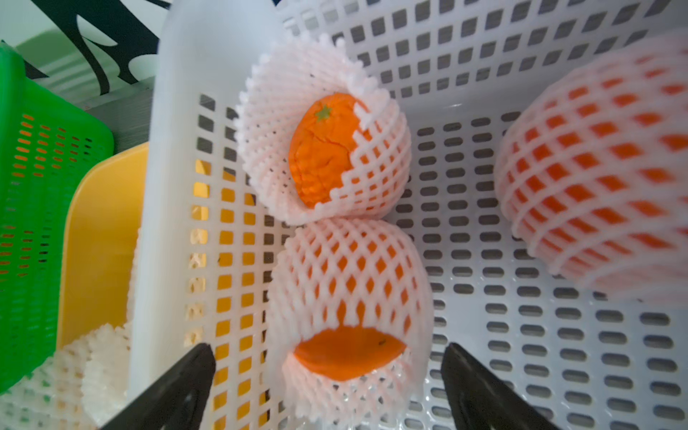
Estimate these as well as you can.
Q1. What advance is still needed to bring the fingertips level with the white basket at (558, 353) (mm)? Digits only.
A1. 21

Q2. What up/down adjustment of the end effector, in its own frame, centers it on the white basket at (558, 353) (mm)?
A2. 28 down

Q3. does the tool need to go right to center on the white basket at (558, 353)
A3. yes

